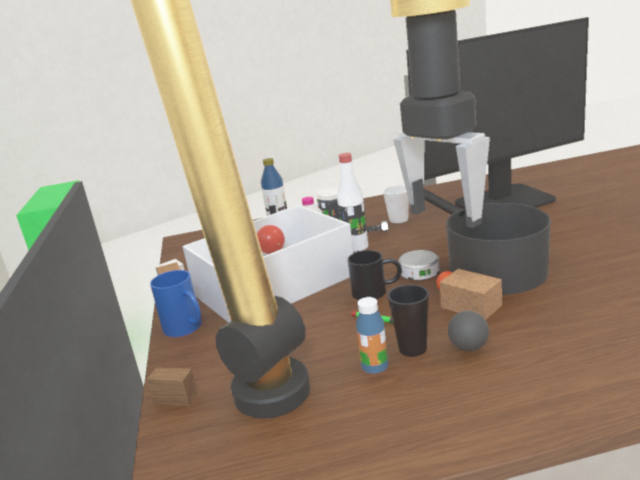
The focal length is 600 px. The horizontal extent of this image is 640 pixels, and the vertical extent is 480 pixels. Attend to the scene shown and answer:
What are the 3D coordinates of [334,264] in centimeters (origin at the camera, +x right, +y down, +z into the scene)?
(3.1, 5.2, 127.0)

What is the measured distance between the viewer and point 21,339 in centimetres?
98.0

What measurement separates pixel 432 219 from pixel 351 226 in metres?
0.262

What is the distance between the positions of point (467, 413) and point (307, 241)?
496 millimetres

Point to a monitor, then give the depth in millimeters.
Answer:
(519, 102), 1500 millimeters

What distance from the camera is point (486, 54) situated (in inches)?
56.07

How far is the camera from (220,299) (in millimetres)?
1186

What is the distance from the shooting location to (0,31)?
11.898ft

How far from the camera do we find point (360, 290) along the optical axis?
1190 millimetres

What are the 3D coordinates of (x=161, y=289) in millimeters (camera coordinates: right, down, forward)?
(-299, 94, 1126)

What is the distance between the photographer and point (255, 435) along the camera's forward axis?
872mm

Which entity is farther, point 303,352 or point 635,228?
point 635,228

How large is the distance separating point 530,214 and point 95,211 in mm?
3610

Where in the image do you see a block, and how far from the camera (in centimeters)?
(172, 386), 94.9 centimeters

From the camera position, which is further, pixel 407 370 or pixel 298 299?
pixel 298 299

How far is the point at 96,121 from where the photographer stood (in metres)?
4.079

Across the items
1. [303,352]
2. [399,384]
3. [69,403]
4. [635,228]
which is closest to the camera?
[399,384]

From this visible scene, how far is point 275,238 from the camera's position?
1290 millimetres

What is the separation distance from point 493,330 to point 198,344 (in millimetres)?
541
